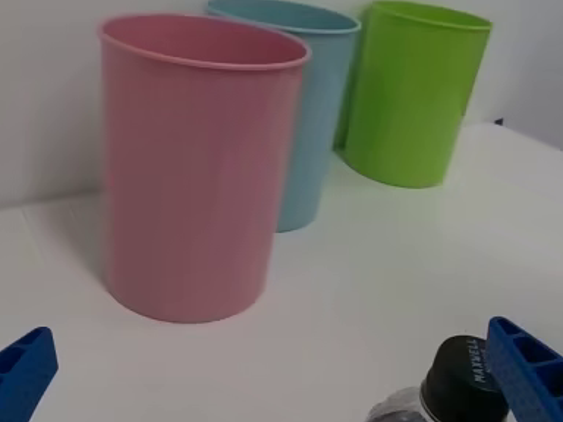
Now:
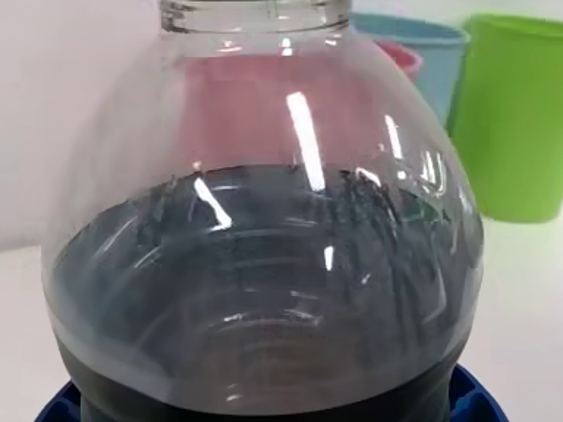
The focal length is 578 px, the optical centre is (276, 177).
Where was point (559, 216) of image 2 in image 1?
[444, 180]
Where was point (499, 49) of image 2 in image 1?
[391, 34]
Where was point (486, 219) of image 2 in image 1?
[383, 185]
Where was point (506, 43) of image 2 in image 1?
[397, 29]
